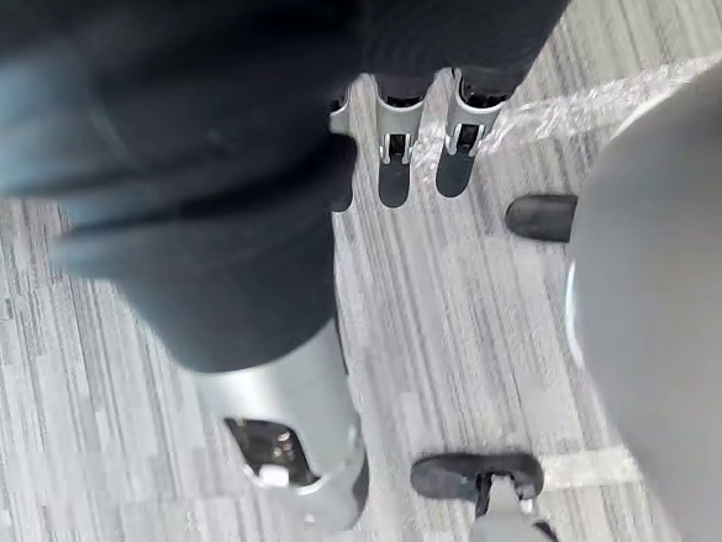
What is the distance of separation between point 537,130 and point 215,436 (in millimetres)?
744

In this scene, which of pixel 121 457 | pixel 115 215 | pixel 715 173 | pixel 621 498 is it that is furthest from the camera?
pixel 121 457

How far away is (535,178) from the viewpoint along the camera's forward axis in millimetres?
552

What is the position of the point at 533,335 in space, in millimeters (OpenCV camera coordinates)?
(248, 93, 543)

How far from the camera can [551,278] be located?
1.774ft

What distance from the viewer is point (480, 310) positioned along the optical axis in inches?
22.23

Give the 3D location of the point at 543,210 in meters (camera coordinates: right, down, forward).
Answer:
(0.253, -0.084, 0.533)

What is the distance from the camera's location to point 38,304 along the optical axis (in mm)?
834

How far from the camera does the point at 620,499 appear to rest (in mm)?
504

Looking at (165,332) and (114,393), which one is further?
(114,393)

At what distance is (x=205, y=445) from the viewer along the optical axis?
2.254 ft

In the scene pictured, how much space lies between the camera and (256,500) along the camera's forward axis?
652 millimetres

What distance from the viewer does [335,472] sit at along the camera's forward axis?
6.3cm

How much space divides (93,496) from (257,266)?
103.0 cm

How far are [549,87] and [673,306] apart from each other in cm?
50.5

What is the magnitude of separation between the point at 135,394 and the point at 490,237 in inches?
29.08

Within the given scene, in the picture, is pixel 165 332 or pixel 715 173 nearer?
pixel 165 332

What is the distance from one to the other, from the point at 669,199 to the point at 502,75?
117mm

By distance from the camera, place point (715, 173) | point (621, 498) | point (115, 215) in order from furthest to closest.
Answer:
point (621, 498) → point (715, 173) → point (115, 215)

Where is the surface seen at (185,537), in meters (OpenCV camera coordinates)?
(-0.338, 0.514, 0.689)

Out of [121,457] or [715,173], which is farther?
[121,457]

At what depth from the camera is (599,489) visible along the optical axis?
51.1 centimetres

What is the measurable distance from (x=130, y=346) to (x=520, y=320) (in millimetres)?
736
